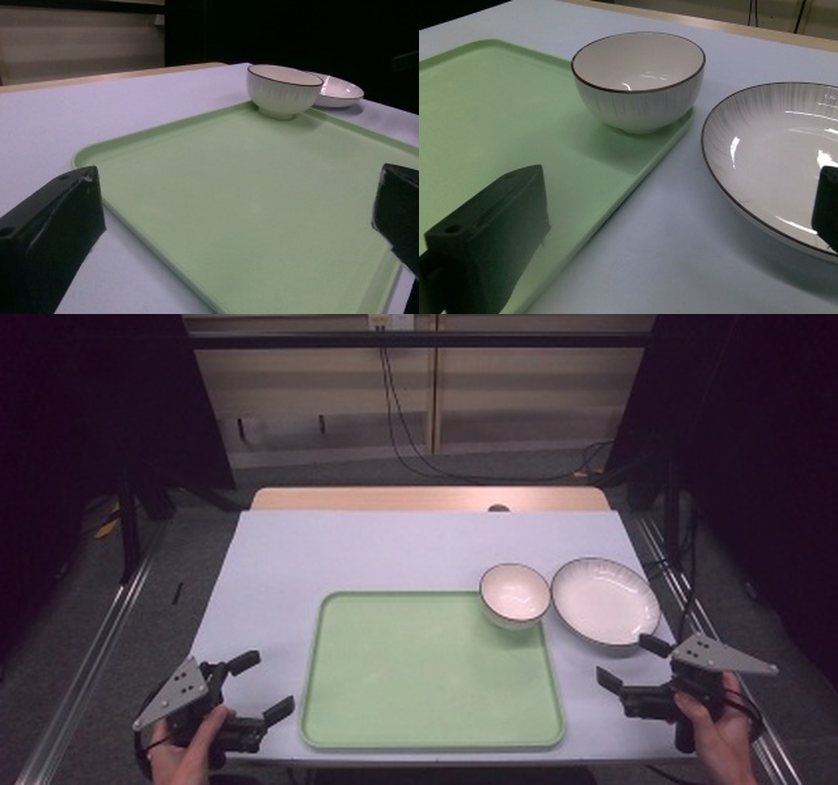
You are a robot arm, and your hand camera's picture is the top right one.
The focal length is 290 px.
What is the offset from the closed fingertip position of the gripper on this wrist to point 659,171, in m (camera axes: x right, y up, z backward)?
(0.007, -0.006, -0.124)

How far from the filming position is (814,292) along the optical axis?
0.506 feet

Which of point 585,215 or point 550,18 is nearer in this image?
point 585,215

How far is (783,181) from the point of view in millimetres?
211

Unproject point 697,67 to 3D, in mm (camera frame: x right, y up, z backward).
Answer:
(62, 81, -253)

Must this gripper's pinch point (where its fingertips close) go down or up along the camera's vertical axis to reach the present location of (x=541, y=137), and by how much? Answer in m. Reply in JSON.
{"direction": "up", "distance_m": 0.026}

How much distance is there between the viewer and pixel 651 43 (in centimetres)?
28.6

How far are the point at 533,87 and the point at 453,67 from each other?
0.146 m

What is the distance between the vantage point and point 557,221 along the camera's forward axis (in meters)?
0.207

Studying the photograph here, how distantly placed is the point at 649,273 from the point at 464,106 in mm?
283

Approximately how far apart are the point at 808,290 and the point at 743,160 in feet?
0.345

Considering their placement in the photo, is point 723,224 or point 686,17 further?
point 686,17

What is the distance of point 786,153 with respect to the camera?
0.754 ft

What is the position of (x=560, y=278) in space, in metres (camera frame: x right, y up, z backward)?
(-0.041, -0.075, -0.180)

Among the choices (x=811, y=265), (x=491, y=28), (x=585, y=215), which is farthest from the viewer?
(x=491, y=28)

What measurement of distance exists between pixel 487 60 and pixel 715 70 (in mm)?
316

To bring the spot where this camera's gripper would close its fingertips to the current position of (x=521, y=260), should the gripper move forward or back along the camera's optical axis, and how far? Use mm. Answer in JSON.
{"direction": "back", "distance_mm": 35}

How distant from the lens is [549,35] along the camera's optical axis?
0.477 meters

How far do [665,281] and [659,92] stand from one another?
0.128 metres

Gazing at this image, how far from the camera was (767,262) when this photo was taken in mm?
170

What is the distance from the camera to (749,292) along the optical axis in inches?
6.26

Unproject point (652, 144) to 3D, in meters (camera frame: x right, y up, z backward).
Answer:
(0.022, 0.011, -0.257)

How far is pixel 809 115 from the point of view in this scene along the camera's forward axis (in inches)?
9.88

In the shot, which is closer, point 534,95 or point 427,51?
point 534,95

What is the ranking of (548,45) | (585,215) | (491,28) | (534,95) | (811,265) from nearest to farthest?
(811,265) < (585,215) < (534,95) < (548,45) < (491,28)

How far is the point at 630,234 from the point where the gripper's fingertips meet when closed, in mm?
99

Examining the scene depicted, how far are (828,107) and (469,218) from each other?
291mm
